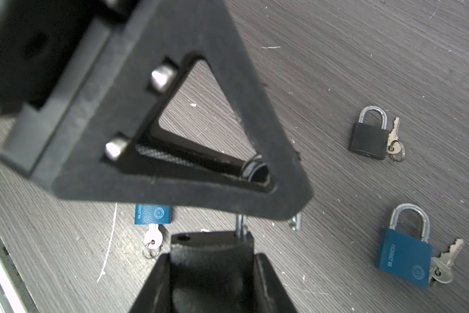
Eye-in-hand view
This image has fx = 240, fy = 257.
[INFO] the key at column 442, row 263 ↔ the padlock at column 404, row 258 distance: 0.038 metres
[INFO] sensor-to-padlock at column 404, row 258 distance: 0.205 metres
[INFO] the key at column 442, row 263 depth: 0.210 metres
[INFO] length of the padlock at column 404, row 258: 0.061 metres
